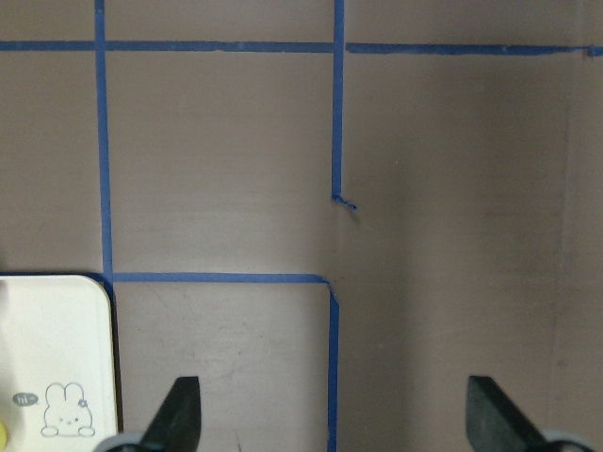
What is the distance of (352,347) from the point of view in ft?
1.541

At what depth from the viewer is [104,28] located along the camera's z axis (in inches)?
17.24

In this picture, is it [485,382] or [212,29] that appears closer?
[485,382]

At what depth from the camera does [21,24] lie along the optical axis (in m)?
0.437

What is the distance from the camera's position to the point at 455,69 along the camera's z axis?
0.441 metres

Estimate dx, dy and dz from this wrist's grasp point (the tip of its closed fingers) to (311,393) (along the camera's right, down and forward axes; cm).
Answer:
(-0.4, 12.2, 31.5)

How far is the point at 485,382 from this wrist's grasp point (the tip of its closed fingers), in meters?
0.051

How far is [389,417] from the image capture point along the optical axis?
478 millimetres

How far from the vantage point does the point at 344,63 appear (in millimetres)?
440

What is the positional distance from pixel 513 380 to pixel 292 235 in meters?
0.288

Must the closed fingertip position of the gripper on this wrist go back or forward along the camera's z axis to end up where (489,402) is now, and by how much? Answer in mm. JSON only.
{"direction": "back", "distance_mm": 32}

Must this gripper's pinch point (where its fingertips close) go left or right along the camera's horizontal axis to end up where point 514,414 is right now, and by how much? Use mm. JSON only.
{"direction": "right", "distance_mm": 45}

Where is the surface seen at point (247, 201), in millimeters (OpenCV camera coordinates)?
(-59, -28, 454)

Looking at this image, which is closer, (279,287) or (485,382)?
(485,382)

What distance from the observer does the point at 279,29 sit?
43.8 centimetres

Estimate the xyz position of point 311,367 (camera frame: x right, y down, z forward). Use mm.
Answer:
(8, 151, 472)

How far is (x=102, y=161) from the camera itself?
450 mm

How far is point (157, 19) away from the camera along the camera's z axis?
437 millimetres

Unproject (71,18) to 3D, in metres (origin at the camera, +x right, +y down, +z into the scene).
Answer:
(-0.233, -0.210, 0.436)

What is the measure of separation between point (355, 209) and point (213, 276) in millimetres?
166

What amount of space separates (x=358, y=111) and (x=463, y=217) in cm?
15.4

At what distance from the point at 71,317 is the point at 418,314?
37.0cm

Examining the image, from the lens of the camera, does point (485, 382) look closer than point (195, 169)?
Yes

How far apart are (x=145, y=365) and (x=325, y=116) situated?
1.075 feet

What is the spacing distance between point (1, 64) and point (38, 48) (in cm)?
4.2
